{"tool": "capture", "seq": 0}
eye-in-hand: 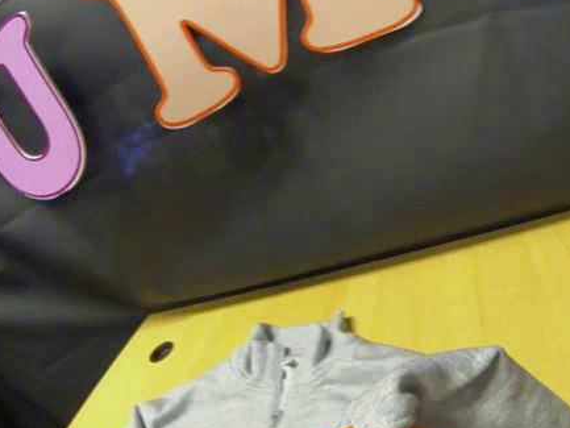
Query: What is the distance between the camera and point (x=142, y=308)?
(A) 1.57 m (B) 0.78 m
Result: B
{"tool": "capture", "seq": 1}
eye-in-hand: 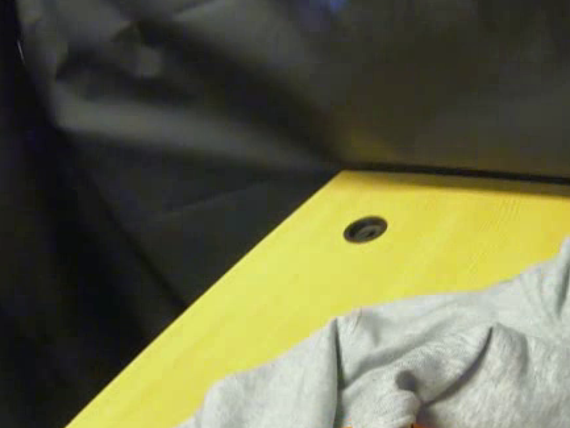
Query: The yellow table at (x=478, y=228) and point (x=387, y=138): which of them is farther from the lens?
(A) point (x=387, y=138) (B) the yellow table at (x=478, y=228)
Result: A
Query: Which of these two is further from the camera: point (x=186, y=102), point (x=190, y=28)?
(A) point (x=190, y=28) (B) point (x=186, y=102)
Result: B
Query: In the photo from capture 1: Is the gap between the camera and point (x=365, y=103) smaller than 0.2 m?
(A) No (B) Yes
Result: A
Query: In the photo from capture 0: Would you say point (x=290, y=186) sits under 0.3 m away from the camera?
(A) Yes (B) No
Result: B
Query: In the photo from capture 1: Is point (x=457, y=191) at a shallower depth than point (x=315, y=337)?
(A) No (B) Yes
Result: A
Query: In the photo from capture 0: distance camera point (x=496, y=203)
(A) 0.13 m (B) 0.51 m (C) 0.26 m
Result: B
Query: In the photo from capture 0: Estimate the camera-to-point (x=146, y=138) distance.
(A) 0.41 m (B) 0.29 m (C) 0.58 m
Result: C
